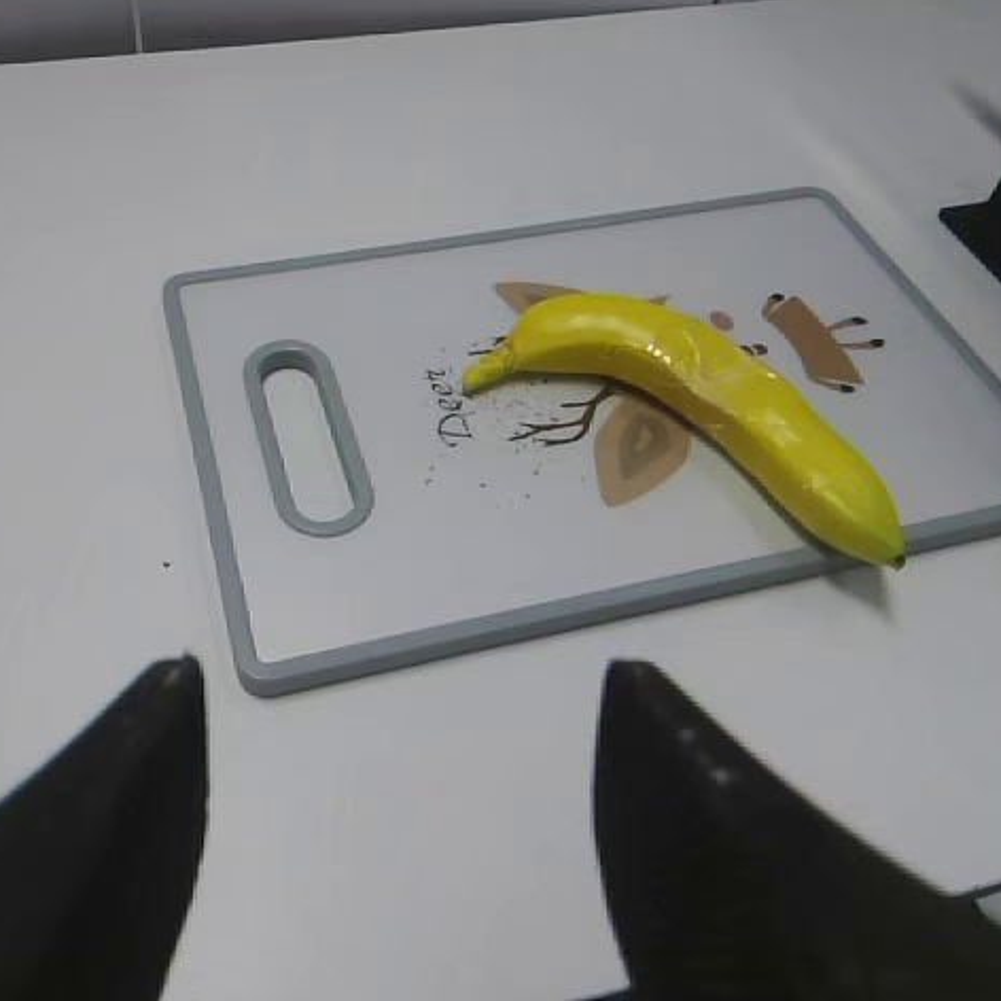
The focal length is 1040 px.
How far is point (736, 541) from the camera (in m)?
0.415
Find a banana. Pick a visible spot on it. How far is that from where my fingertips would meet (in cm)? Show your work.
Where the fingertips would meet: pixel (402, 742), depth: about 12.0 cm
Banana: pixel (635, 342), depth: about 44.7 cm
Forward = object depth - fingertip depth = 44.7 - 12.0 = 32.7 cm
Right of the fingertips: about 10.6 cm
Down from the fingertips: about -8.3 cm
Distance = sqrt(forward^2 + right^2 + down^2) = sqrt(32.7^2 + 10.6^2 + (-8.3)^2) = 35.4 cm
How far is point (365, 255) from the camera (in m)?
0.523
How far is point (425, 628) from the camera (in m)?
0.386
